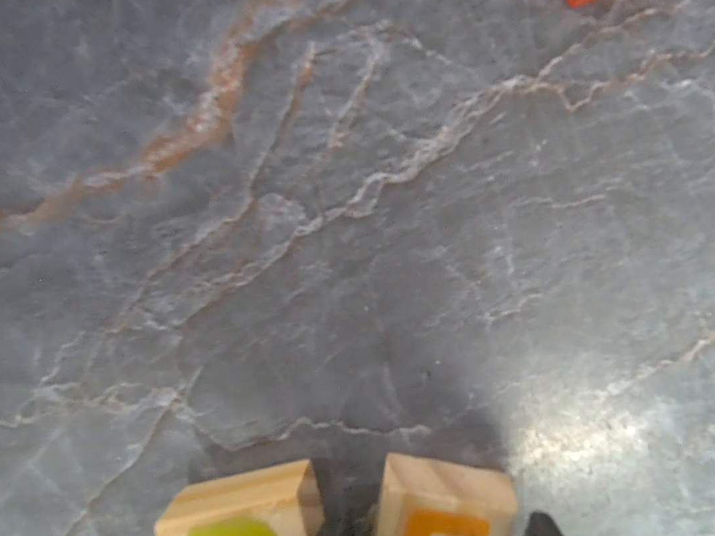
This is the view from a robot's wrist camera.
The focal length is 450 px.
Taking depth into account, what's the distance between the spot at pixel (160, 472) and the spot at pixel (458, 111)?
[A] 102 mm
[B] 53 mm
A
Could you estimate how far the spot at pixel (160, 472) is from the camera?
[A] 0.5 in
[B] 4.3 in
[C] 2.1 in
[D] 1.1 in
B
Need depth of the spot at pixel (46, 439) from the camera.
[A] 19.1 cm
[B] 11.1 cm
B
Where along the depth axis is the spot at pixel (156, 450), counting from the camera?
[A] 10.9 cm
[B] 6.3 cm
A
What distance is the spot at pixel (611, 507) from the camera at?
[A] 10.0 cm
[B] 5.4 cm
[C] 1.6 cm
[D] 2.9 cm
A
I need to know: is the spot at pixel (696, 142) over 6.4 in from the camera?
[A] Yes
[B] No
B
